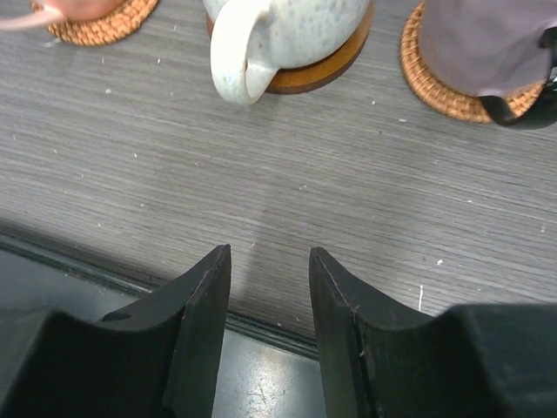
The surface at <140, 301> or the surface at <176, 137>: which one is farther away from the camera?

surface at <176, 137>

How far are the surface at <424, 191> and the surface at <140, 301> from each other? [cm]

17.9

What's the distance to the surface at <381, 70> from the camera position? [cm]

22.2

The surface at <381, 70> to the surface at <176, 137>, how far? [cm]

14.3

